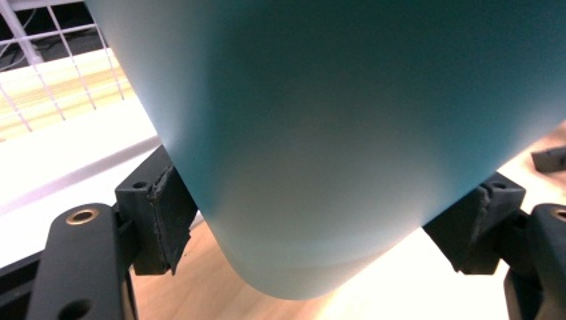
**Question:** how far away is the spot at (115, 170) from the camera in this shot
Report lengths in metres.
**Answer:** 0.231 metres, roughly.

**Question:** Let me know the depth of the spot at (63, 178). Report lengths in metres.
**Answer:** The camera is 0.212 metres from the spot at (63, 178).

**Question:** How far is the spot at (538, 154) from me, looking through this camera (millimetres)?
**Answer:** Roughly 258 millimetres from the viewpoint.

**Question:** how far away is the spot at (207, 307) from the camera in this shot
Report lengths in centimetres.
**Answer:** The depth is 16.8 centimetres.

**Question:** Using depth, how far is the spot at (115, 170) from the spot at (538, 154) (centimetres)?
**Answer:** About 36.5 centimetres apart.

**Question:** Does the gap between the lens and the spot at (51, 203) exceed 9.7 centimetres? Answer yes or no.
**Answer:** Yes.

